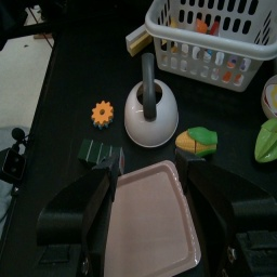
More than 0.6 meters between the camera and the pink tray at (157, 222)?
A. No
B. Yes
A
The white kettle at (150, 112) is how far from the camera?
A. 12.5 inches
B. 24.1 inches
A
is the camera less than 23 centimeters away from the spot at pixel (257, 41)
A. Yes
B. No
B
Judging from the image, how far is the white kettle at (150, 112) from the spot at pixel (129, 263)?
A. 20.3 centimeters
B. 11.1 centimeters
A
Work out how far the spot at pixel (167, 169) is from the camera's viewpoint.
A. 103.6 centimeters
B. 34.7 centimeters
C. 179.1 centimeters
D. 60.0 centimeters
B
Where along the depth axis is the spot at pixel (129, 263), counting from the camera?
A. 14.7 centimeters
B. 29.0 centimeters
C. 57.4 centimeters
B
